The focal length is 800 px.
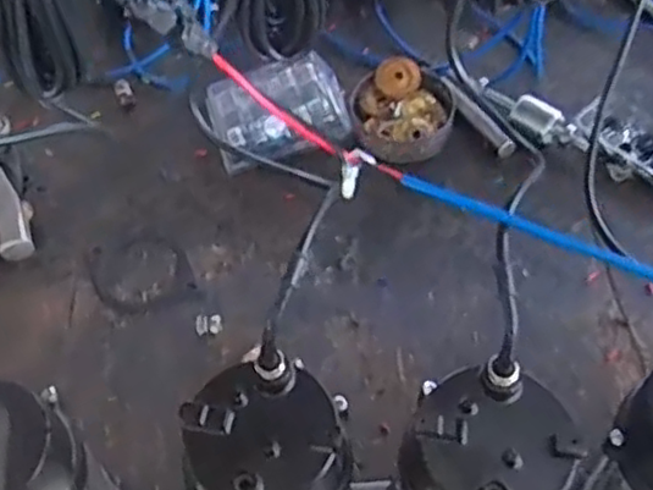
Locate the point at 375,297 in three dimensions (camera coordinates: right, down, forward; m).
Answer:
(0.056, 0.061, 0.931)

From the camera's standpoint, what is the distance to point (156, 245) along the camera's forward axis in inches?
38.31

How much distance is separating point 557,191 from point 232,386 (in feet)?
1.97

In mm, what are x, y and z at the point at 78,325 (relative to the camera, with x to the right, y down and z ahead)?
(-285, 93, 911)

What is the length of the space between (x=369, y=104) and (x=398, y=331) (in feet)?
1.09

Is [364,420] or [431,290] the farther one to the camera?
[431,290]

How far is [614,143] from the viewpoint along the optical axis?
103.2cm

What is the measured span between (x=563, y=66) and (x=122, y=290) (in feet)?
2.31

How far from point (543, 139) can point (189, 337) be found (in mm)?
516

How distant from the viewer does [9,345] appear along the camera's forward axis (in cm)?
89.6

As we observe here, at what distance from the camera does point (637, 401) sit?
1.935 feet

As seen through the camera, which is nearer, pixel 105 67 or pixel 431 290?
pixel 431 290

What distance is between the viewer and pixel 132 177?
3.383ft

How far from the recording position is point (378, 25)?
120.2 cm

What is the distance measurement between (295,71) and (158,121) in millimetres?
202

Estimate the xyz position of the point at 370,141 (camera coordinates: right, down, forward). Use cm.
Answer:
(5.6, -13.3, 103.0)

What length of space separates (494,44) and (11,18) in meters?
0.74

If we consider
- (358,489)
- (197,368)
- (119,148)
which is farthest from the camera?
(119,148)

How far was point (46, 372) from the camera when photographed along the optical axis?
34.52 inches

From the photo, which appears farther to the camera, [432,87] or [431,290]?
[432,87]

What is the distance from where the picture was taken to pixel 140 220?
99.9 cm

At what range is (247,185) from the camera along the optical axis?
1043 mm

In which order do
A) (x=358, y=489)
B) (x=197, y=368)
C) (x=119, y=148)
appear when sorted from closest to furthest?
(x=358, y=489)
(x=197, y=368)
(x=119, y=148)
